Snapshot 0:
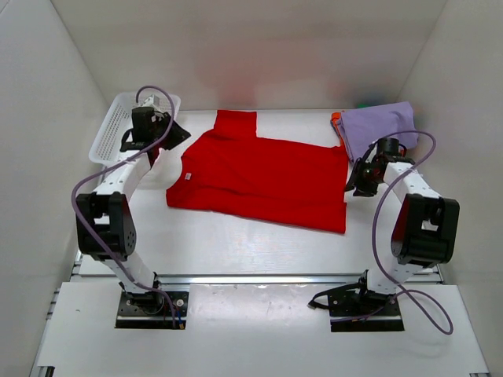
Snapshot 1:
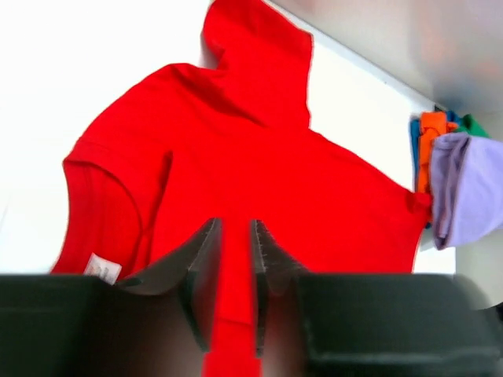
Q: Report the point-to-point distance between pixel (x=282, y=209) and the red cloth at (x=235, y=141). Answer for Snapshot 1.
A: about 10.9 cm
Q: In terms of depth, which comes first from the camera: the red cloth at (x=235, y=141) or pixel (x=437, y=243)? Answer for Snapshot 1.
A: the red cloth at (x=235, y=141)
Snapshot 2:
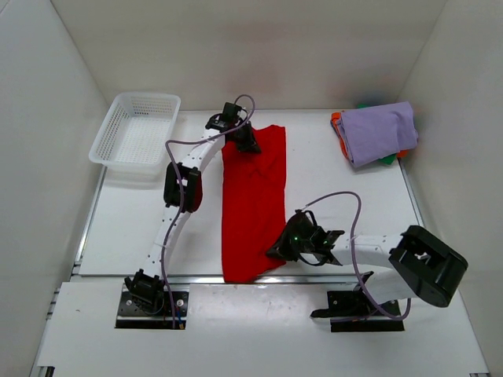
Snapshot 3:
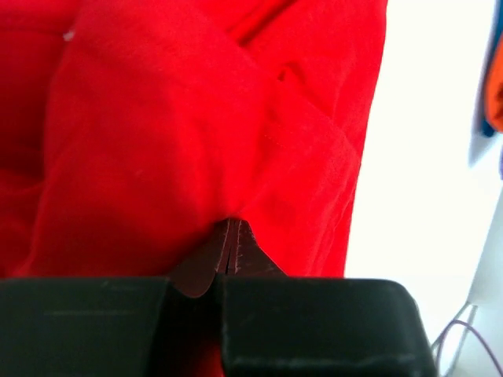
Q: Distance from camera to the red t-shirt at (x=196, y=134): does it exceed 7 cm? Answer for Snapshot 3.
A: yes
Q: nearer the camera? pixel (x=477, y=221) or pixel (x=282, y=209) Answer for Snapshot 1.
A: pixel (x=282, y=209)
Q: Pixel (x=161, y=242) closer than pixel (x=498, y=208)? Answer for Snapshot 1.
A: yes
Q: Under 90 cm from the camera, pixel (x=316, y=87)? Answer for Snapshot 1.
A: yes
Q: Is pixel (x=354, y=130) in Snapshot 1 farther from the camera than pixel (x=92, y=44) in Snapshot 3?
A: yes
